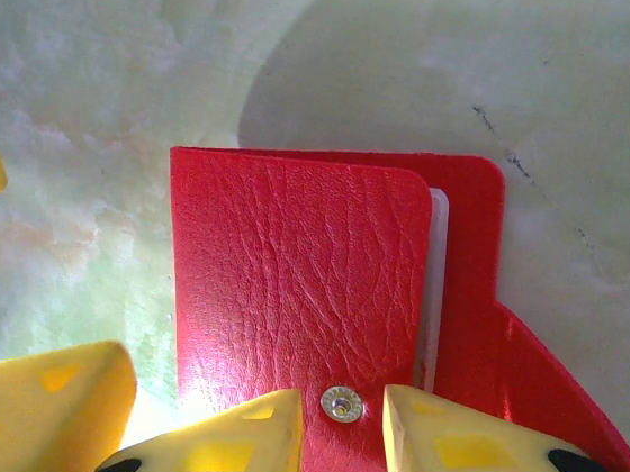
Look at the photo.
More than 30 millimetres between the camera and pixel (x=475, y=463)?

Yep.

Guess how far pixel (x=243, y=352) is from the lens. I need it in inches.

About 4.4 inches from the camera.

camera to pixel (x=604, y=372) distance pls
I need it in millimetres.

About 83 millimetres from the camera.

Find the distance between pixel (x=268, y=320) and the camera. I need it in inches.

That's 4.1 inches.

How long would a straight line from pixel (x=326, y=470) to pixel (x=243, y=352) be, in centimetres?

3.5 centimetres

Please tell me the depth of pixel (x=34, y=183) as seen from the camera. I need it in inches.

Approximately 6.8 inches.

